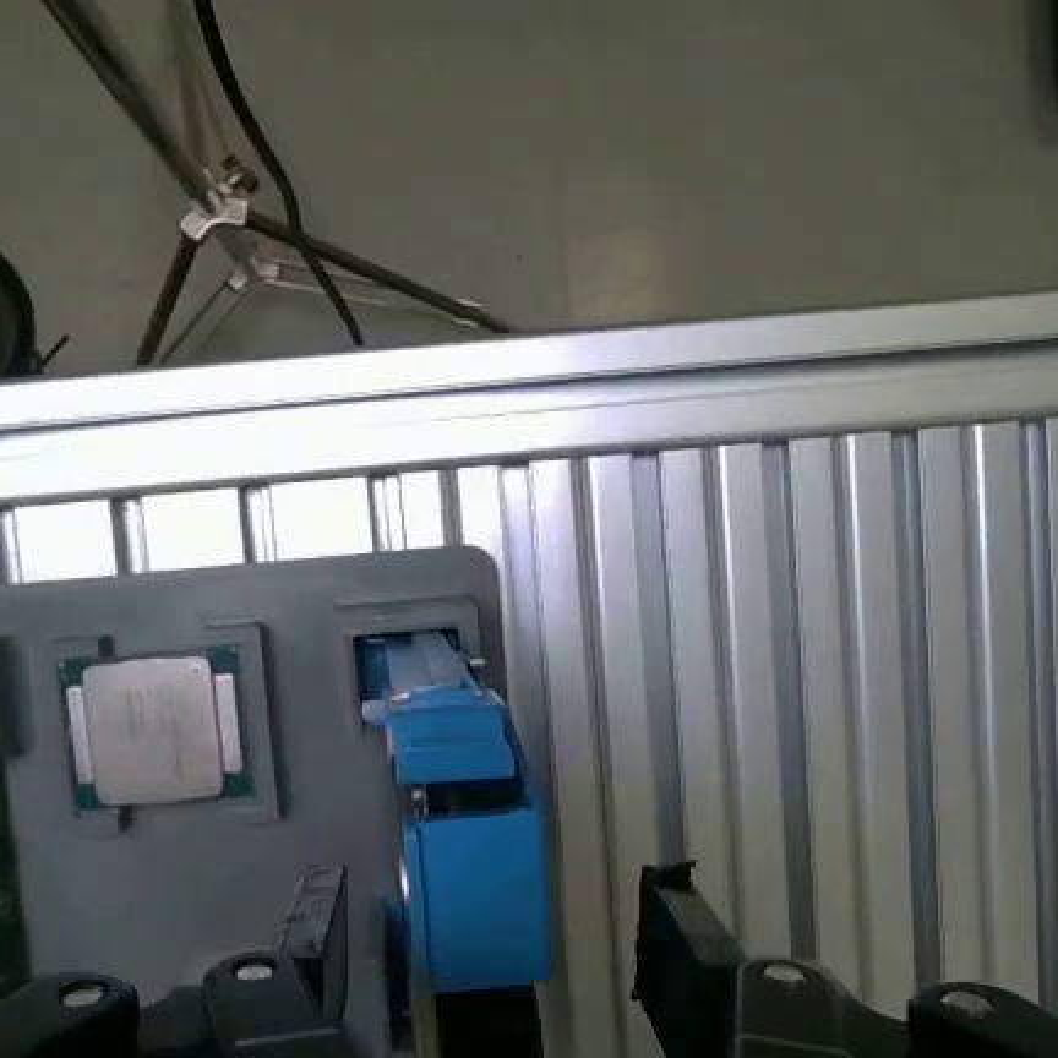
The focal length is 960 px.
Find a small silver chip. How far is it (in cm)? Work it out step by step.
Position in the image: (153, 728)
Opposite edges: (139, 661), (154, 804)
Apparent size = √((154 − 139)² + (804 − 661)²) = 144 px
True size ≈ 4.2 cm
Distance from the camera = focal length × true size ÷ apparent size = 960 × 4.2 ÷ 144 = 28.0 cm
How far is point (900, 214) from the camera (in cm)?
107.9
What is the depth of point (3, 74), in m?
1.055
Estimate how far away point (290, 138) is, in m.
1.059
